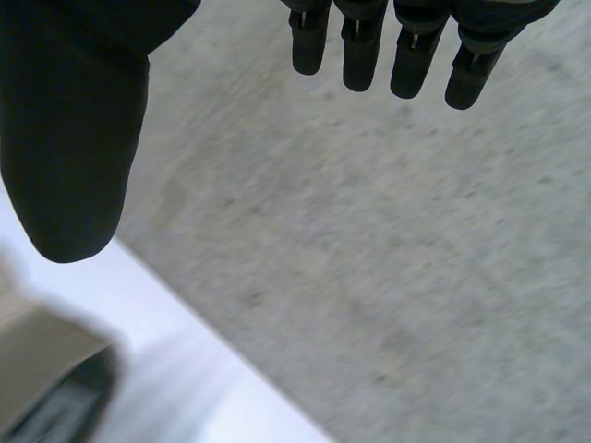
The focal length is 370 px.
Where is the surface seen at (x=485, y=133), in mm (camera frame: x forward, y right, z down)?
(475, 254, -112)

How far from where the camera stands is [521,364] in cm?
46.5

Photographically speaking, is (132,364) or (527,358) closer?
(132,364)

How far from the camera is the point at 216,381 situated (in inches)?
16.02

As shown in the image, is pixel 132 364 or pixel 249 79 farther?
pixel 249 79

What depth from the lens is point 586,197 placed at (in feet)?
1.508

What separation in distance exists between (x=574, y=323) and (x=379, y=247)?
10.34 inches

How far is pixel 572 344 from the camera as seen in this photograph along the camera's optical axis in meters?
0.458

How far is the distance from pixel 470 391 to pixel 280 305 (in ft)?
0.898

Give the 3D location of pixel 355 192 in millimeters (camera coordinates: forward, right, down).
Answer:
(494, 85, -35)

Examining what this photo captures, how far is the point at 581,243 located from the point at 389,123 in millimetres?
288

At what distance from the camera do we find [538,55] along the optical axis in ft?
1.539

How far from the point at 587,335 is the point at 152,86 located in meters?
0.677

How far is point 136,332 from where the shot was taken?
37.6cm

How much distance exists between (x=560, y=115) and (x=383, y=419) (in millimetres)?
460

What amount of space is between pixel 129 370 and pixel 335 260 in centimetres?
27.9

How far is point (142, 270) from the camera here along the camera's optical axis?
508 mm

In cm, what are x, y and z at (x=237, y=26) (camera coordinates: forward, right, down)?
(51.7, -7.8, -27.5)

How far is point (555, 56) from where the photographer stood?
467mm

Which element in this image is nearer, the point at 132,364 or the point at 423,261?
the point at 132,364

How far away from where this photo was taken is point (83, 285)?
1.239ft
